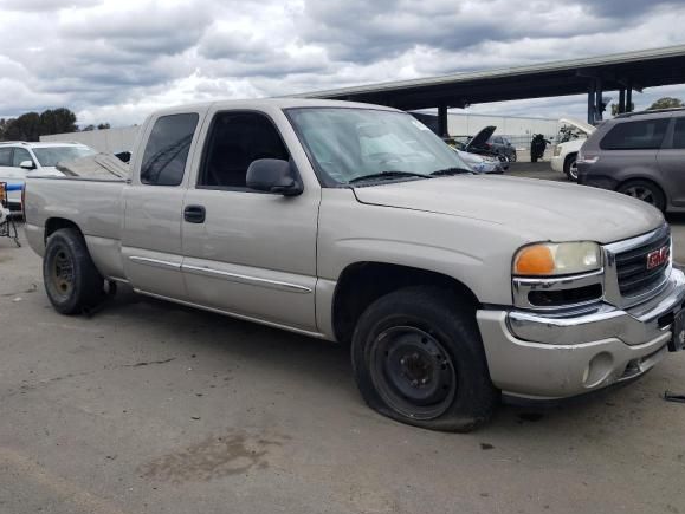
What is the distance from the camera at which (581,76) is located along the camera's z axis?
86.6ft

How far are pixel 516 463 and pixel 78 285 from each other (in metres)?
4.19

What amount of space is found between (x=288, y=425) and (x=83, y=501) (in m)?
1.18

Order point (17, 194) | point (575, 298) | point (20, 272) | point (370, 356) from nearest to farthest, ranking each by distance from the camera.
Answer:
point (575, 298) < point (370, 356) < point (20, 272) < point (17, 194)

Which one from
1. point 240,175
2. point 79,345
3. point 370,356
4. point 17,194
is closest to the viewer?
point 370,356

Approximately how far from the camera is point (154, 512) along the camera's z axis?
9.86ft

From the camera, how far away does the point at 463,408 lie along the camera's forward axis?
359 centimetres

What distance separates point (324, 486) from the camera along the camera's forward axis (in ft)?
10.5

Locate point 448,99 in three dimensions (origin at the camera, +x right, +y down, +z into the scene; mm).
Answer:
(5843, -8639, 37945)

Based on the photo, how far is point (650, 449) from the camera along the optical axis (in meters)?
3.49

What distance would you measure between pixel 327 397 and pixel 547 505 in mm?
1650

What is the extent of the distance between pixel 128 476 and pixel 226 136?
240 centimetres

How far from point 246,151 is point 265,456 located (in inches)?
82.1

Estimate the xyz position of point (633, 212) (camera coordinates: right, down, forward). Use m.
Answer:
(1.61, -0.25, 3.82)

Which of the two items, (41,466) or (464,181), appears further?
(464,181)

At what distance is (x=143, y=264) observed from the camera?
522 centimetres

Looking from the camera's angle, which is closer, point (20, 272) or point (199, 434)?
point (199, 434)

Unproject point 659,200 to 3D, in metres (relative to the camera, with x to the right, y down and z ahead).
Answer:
(4.76, -0.85, 10.38)

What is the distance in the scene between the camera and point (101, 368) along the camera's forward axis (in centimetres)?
494

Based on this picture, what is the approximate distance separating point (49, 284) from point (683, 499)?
5.51 m

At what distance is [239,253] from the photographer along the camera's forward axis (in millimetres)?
4455

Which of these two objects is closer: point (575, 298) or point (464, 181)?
point (575, 298)

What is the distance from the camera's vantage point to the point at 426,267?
3.51m
